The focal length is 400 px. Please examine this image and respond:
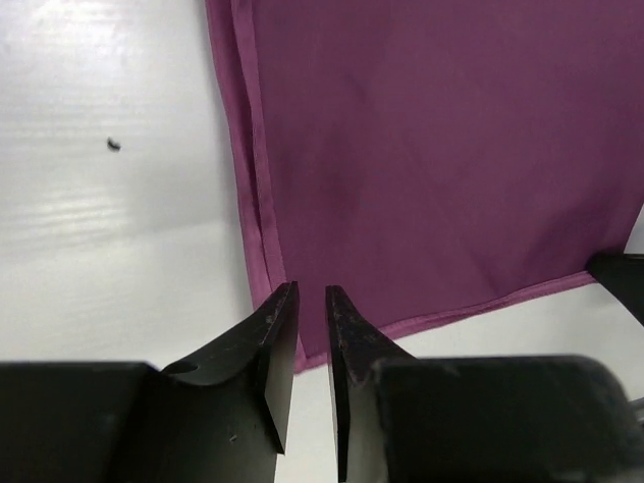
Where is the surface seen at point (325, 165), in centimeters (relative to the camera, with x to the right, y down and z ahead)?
(0.2, -3.4, 18.0)

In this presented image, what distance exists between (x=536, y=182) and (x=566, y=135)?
2.9 cm

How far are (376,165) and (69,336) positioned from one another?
164 mm

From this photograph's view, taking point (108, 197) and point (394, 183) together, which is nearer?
point (108, 197)

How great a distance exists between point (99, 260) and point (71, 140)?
5.2 cm

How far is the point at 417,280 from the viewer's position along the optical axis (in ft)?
0.756

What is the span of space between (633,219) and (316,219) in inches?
8.77

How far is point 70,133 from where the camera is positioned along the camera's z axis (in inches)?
5.82

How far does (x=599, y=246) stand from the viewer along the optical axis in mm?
265

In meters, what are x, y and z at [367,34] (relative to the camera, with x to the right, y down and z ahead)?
(0.018, -0.083, 0.159)

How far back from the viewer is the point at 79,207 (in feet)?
0.525

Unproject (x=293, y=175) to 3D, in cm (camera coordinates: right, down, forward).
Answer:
(-1.3, -2.9, 17.9)

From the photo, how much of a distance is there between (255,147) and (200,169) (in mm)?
25

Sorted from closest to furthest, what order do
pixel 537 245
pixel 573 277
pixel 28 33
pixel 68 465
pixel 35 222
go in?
pixel 68 465 → pixel 28 33 → pixel 35 222 → pixel 537 245 → pixel 573 277

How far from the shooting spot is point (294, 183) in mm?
181

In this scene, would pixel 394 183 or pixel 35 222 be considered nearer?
pixel 35 222

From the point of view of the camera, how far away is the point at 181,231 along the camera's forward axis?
176 mm

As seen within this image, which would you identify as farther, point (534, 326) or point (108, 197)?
point (534, 326)

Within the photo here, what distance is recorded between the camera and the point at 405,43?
16.6 cm

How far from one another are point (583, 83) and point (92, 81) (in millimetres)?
224

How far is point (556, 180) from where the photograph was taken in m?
0.225

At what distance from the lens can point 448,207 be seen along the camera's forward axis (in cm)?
21.2

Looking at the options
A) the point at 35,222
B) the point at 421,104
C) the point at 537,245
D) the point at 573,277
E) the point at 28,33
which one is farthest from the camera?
the point at 573,277
